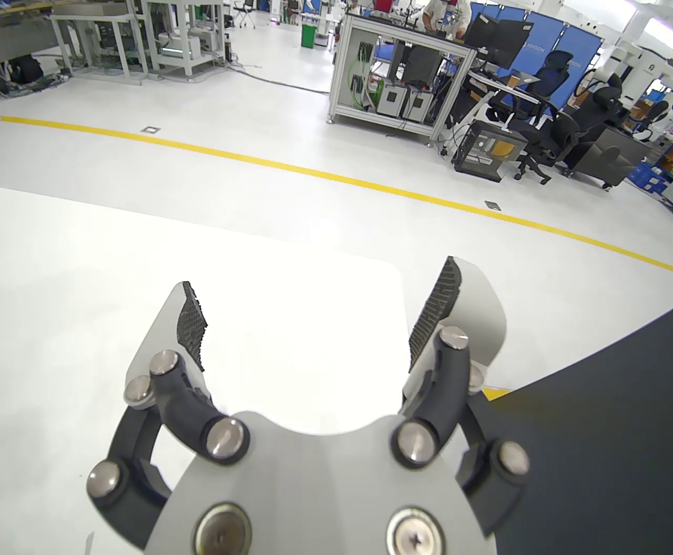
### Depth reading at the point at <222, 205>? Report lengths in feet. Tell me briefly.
Somewhere near 5.0 feet.

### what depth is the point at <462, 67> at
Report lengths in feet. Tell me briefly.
About 7.1 feet.

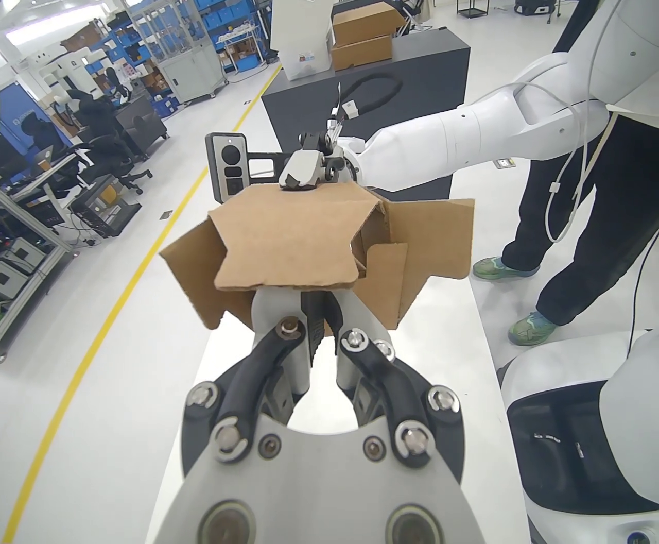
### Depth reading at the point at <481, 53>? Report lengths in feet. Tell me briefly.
Somewhere near 9.3 feet.

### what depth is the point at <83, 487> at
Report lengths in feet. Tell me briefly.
About 3.5 feet.

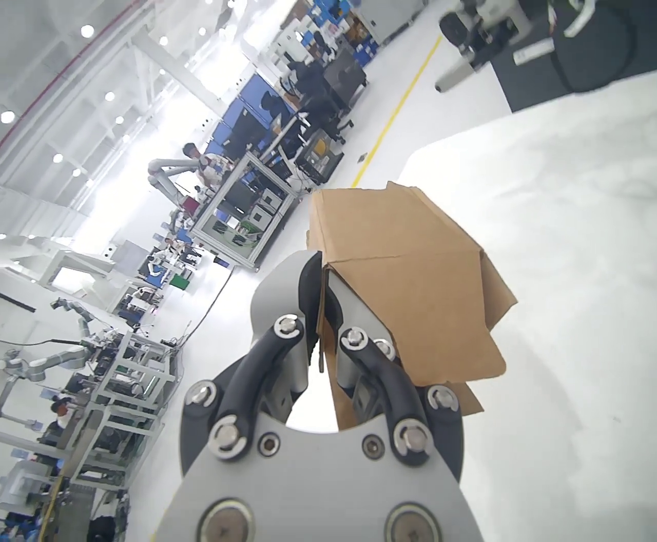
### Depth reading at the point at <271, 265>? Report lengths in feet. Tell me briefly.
Somewhere near 9.6 feet.

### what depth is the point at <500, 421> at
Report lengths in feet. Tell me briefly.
About 0.8 feet.

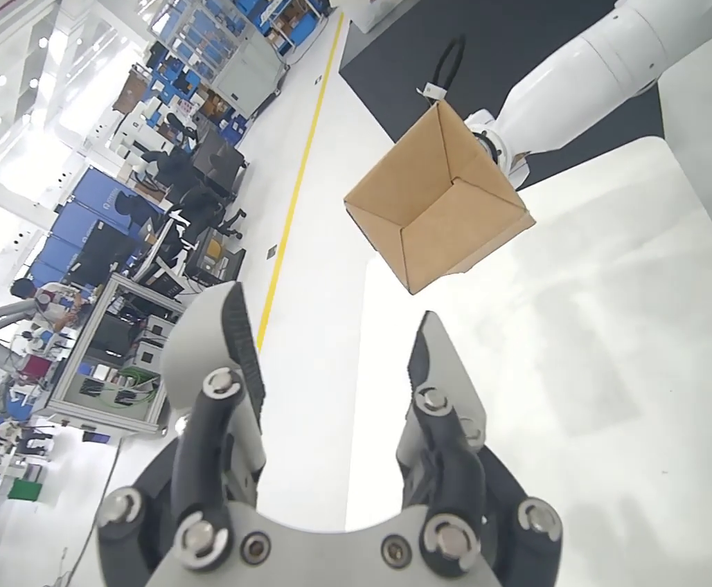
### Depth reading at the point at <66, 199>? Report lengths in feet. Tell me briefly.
Somewhere near 20.0 feet.

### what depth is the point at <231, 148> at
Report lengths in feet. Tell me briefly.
About 14.6 feet.

